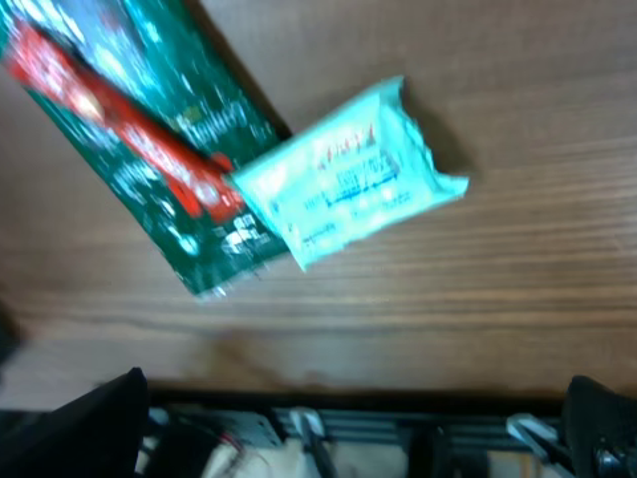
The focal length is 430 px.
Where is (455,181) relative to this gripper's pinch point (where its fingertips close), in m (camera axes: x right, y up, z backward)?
(0.070, 0.067, -0.145)

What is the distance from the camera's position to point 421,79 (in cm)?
22.8

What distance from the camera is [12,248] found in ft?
1.37

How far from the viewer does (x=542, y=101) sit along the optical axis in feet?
0.71

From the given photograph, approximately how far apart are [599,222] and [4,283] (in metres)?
0.53

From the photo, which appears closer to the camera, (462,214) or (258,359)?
(462,214)

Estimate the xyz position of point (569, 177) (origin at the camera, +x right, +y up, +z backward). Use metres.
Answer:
(0.146, 0.036, -0.236)

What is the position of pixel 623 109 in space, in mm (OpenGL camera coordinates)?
(158, 67, -208)

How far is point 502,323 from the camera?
31.6 centimetres

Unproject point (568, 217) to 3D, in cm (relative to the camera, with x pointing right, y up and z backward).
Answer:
(15.4, 1.3, -25.1)

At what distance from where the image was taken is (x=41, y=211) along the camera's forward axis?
375mm

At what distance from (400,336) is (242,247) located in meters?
0.15

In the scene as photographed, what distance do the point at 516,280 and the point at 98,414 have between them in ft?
0.90

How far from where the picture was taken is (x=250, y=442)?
473 millimetres

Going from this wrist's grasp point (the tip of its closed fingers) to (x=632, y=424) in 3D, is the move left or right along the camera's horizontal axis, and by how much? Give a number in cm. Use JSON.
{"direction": "right", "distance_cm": 4.5}

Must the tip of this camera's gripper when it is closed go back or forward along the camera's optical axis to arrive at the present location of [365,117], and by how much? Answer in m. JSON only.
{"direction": "forward", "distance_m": 0.132}

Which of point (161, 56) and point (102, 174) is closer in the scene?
point (161, 56)

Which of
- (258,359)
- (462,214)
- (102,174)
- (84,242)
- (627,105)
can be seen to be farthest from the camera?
(258,359)

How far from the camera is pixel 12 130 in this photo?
32.9 centimetres

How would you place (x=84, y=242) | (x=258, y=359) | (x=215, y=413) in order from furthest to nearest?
(x=215, y=413), (x=258, y=359), (x=84, y=242)

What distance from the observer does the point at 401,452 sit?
41.7cm

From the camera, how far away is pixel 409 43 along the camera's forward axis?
219 millimetres

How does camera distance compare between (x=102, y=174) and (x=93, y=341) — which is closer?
(x=102, y=174)

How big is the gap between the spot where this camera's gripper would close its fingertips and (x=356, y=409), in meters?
0.34

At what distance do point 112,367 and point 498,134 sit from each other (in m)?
0.48

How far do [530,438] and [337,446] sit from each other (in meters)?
0.19

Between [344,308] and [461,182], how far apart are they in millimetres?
154
